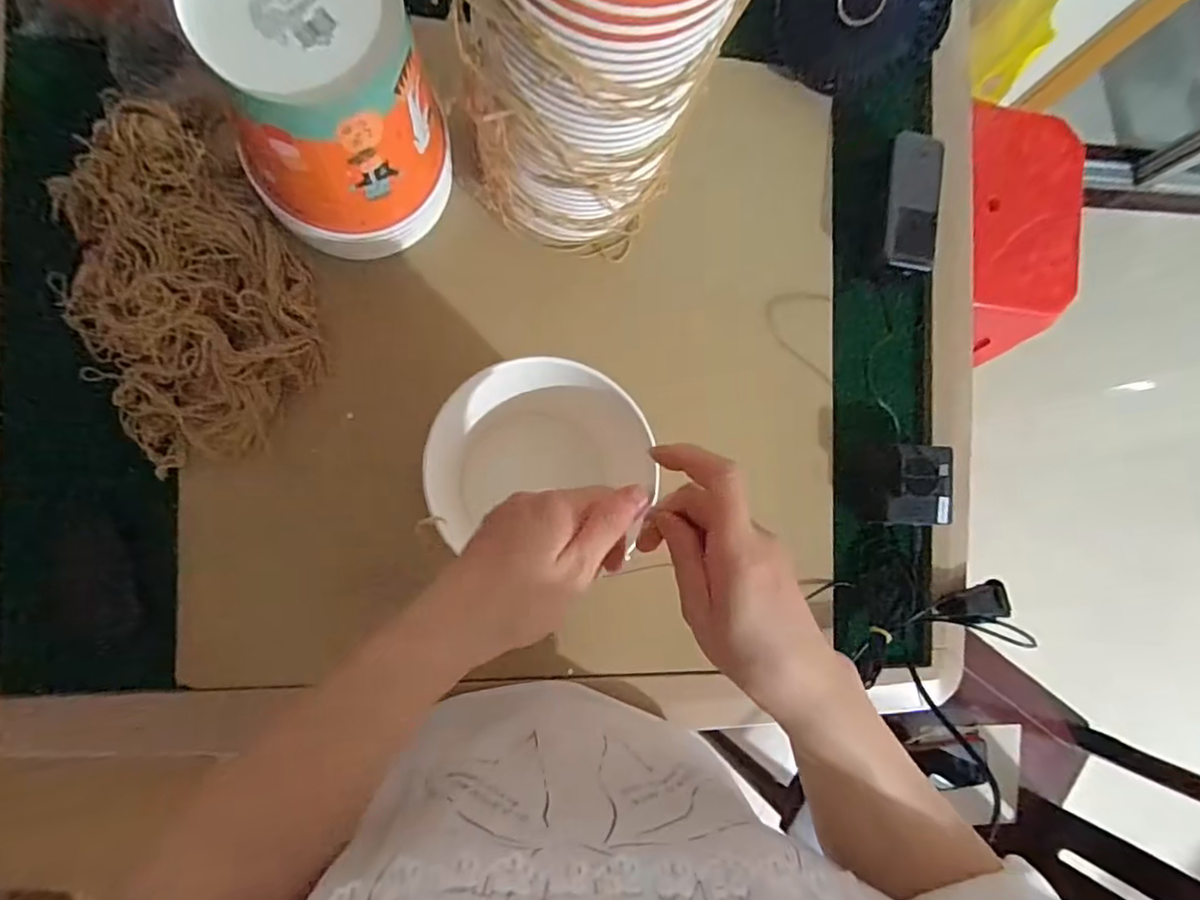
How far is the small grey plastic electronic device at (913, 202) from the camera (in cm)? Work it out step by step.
Opposite edges: (920, 134), (906, 271)
True size ≈ 13.3 cm
Size in the image = sqrt((920 - 906)^2 + (271 - 134)^2) = 138 px
Focal length ≈ 610 px
Distance from the camera = focal length * true size / size in the image = 610 * 13.3 / 138 = 58.8 cm
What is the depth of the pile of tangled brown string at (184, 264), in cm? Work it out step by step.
Opposite edges: (118, 95), (243, 453)
True size ≈ 30.2 cm
Size in the image = sqrt((243 - 118)^2 + (453 - 95)^2) = 379 px
Distance from the camera = focal length * true size / size in the image = 610 * 30.2 / 379 = 48.6 cm
